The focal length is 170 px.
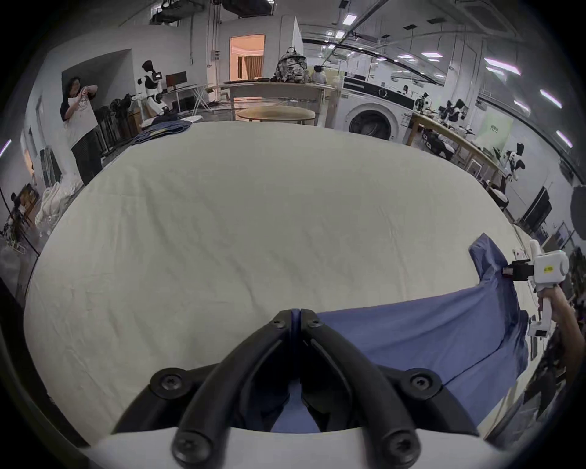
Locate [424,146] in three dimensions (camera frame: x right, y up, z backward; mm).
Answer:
(3346, 2252, -3227)

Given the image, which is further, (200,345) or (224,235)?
(224,235)

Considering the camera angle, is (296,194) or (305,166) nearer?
(296,194)

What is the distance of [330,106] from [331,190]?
3.764ft

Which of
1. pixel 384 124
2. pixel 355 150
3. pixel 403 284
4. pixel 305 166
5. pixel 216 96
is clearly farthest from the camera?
pixel 216 96

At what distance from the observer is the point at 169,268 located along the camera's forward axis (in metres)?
0.203

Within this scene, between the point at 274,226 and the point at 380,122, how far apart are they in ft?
4.344

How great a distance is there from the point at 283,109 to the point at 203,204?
5.222 ft

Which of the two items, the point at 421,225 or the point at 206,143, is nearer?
the point at 421,225

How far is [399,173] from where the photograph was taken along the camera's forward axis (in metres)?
0.458

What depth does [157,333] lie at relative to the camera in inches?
5.83

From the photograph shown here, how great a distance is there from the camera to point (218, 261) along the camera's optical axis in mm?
223

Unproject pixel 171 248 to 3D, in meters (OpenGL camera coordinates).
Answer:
(-0.185, -0.020, -0.223)

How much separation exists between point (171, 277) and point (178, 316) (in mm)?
58

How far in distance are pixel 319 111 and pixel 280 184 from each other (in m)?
1.326

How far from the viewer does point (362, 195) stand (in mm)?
352

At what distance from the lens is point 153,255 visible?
0.211 m

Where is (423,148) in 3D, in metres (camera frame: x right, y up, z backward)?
(3.139, 2.086, -3.101)

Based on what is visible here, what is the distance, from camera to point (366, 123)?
3.498 ft

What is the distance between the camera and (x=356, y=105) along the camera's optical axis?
3.115 feet

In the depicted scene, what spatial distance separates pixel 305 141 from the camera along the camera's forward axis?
52.6 centimetres

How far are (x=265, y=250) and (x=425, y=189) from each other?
1.649ft

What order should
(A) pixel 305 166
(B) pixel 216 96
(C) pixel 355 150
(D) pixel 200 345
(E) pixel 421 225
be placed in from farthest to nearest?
(B) pixel 216 96, (C) pixel 355 150, (A) pixel 305 166, (E) pixel 421 225, (D) pixel 200 345
